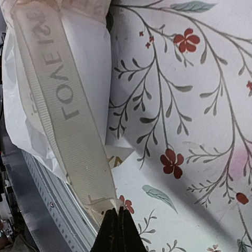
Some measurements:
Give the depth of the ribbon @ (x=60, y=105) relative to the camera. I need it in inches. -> 3.5 in
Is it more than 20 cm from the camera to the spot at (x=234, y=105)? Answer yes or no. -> no
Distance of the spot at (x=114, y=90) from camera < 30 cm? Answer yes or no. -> yes
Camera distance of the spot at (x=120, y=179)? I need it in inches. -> 5.6 in
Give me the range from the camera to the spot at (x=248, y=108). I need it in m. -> 0.074 m
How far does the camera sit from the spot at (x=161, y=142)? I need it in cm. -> 11.2 cm
